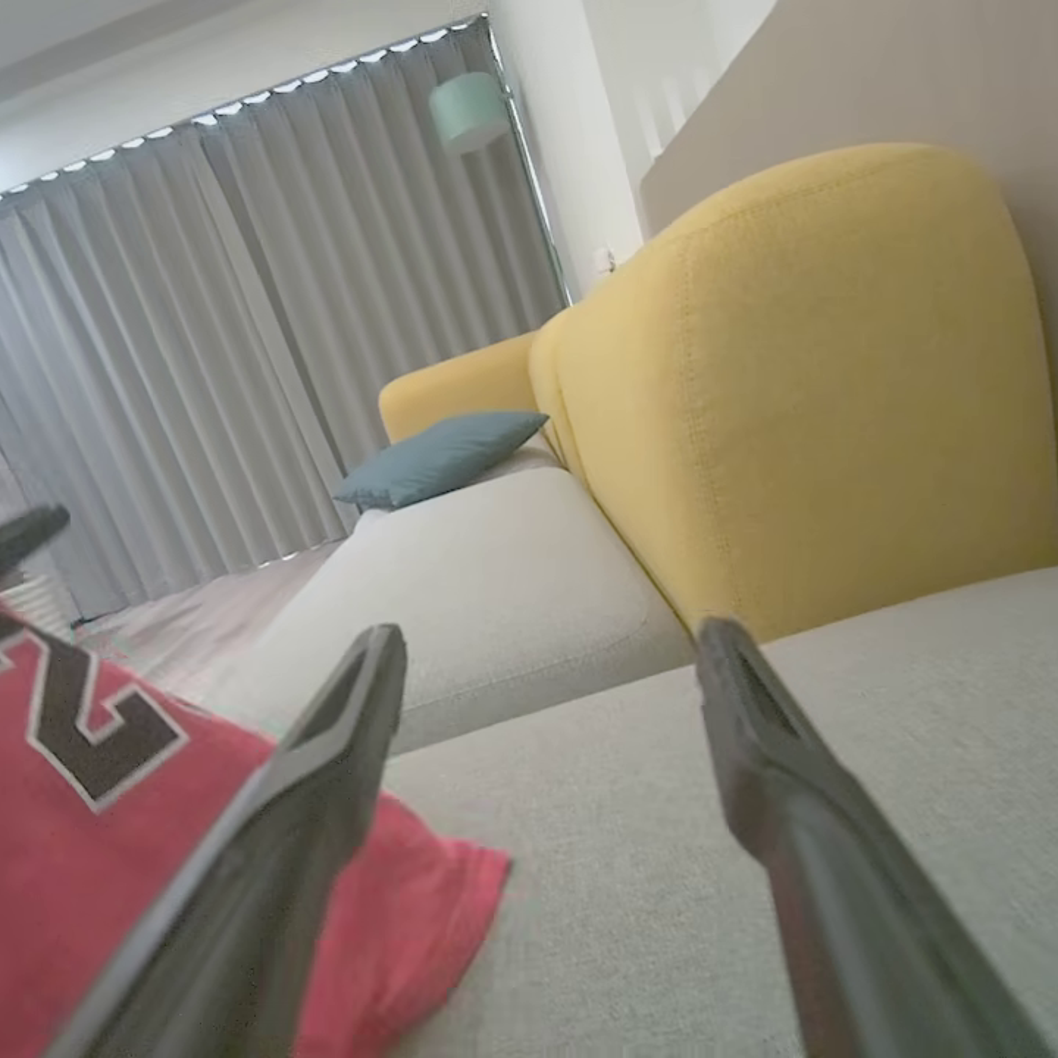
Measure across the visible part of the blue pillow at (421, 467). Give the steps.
Physical size ≈ 52.7 cm
Edge pixels: (349, 503), (536, 413)
Apparent size = √((536 − 349)² + (503 − 413)²) = 208 px
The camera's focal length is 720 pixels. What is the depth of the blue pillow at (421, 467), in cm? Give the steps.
Depth = focal length × physical size / apparent size = 720 × 52.7 / 208 = 182.4 cm
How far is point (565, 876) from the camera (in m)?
0.316
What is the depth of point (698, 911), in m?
0.276
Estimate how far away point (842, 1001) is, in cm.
6.1
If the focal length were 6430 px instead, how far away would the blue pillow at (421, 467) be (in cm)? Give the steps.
Depth = focal length × physical size / apparent size = 6430 × 52.7 / 208 = 1629.1 cm
